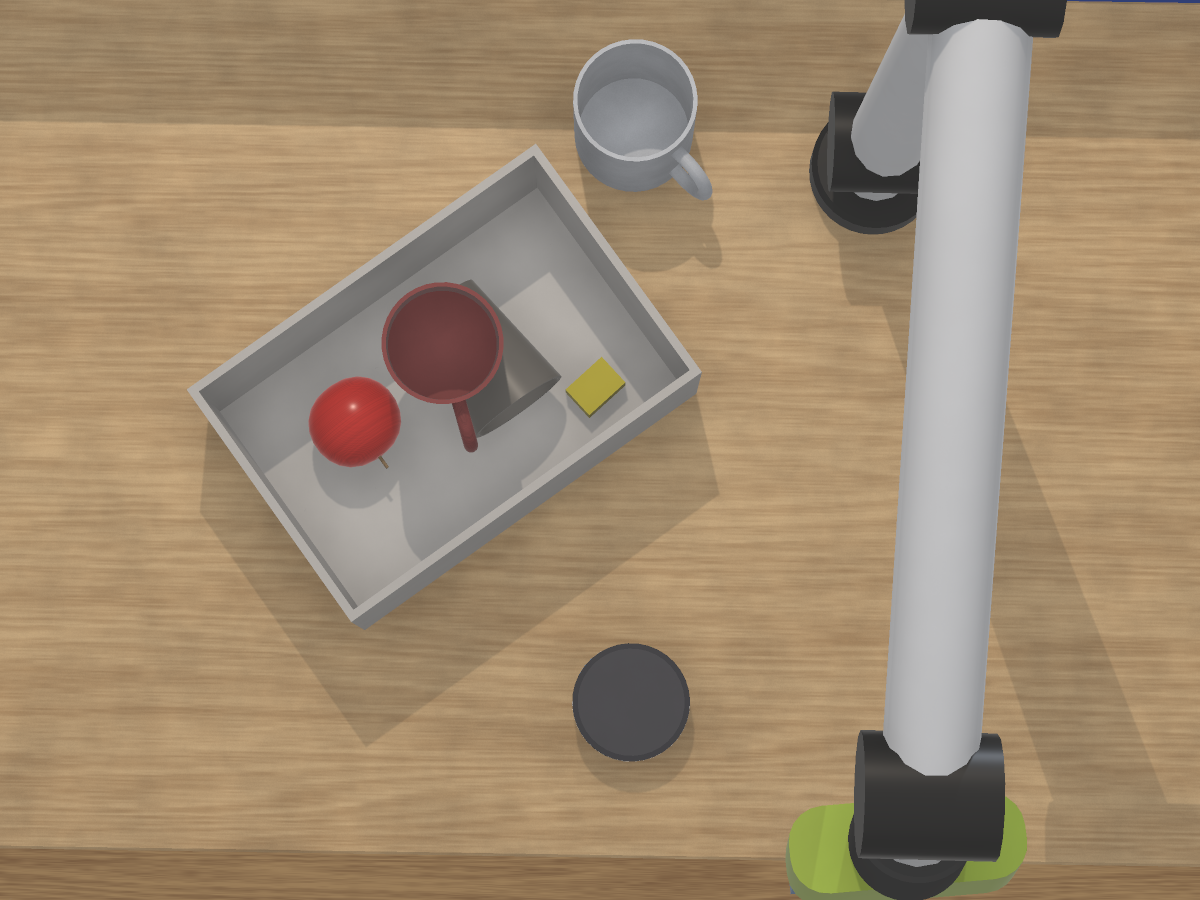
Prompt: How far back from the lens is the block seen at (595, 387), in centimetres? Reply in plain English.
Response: Estimated at 219 cm.

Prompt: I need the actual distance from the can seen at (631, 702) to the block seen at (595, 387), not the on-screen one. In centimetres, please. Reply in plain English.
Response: Around 23 cm, point to point.

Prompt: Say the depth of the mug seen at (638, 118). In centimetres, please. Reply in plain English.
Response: Close to 223 cm.

